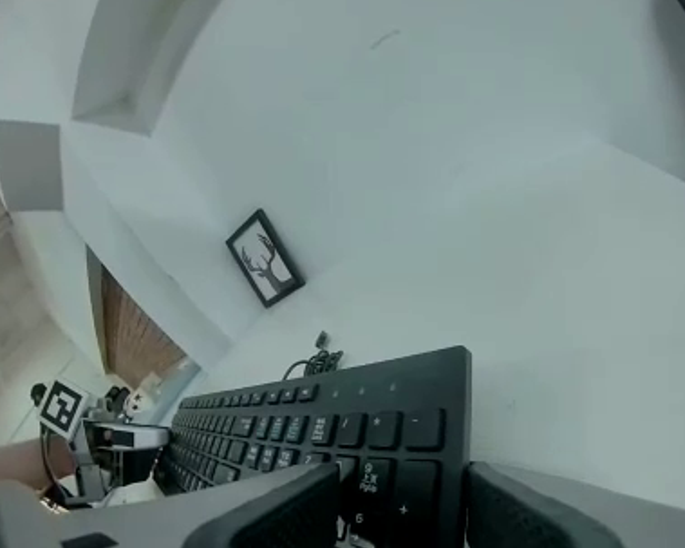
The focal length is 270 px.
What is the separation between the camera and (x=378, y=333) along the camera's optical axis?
0.247 meters

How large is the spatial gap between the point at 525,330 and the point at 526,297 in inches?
1.17

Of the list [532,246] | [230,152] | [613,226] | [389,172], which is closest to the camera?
[613,226]

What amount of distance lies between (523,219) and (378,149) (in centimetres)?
28.6

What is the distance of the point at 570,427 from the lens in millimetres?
78

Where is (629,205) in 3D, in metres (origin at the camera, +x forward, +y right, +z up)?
(0.148, 0.225, 0.070)

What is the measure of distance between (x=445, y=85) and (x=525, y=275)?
1.092ft

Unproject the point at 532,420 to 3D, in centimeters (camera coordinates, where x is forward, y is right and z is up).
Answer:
(9.3, 8.6, -6.6)

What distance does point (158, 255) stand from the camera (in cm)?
61.4

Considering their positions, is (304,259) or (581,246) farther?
(304,259)

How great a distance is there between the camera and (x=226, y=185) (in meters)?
0.648

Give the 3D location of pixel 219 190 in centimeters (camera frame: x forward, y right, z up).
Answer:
(66.7, -29.8, 20.4)

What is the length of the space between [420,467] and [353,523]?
0.131 ft

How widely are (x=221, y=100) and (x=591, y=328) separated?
2.278ft

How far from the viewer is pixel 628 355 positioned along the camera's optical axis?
8.0 cm

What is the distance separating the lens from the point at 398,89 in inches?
15.30

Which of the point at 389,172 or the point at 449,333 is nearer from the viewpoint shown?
the point at 449,333

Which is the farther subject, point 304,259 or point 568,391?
point 304,259

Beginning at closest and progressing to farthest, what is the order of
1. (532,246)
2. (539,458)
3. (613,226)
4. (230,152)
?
(539,458)
(613,226)
(532,246)
(230,152)

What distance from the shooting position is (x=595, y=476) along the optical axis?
0.182 feet

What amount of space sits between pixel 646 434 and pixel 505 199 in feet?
1.043

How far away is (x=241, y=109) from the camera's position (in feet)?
1.731

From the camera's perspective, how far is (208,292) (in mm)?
663
